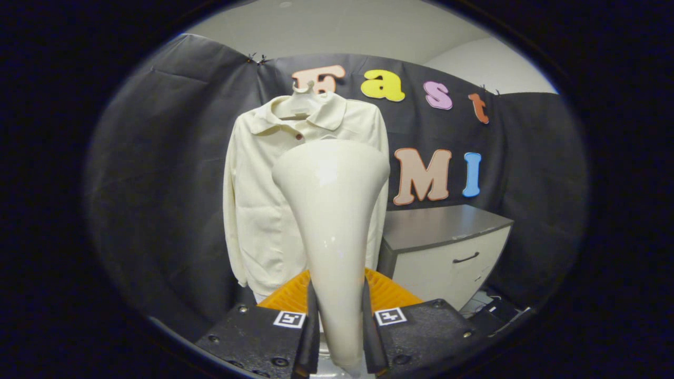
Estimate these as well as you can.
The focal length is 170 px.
- Would you say the cabinet sits under 0.18 metres away from the camera? Yes or no?
- No.
- Give me the direct distance from the surface at 366,108 to the surface at 287,242.
- 0.414 metres.
- Who's closer to the camera, the cream shirt or the surface at 425,98?
- The cream shirt.
